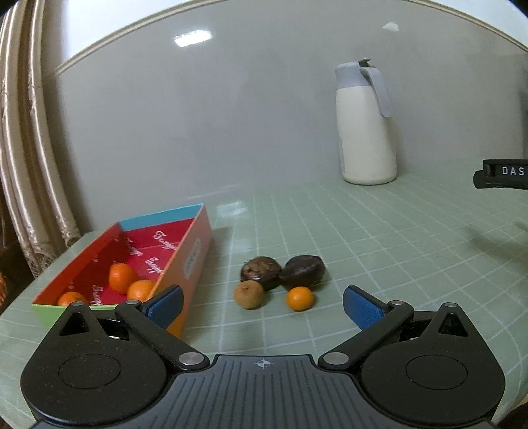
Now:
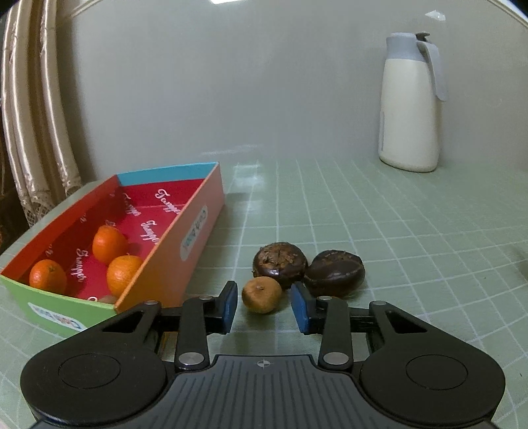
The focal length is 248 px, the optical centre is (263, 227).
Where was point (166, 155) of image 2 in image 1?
[155, 203]
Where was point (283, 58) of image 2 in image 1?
[248, 104]
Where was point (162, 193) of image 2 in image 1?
[160, 234]
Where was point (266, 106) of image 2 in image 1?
[238, 148]
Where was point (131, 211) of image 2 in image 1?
[134, 252]
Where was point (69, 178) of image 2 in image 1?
[68, 229]
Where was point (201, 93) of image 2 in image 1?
[181, 144]
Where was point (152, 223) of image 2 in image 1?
[155, 259]
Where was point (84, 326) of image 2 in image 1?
hidden
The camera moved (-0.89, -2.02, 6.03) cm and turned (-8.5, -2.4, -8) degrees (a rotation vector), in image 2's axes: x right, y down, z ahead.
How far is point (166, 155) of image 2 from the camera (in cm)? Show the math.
In image 1: (155, 203)
Lens distortion: too large to triangulate
Depth by eye ~ 53.9 cm
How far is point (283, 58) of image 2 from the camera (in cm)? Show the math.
In image 1: (248, 104)
Lens distortion: too large to triangulate
Depth by eye ~ 41.3 cm
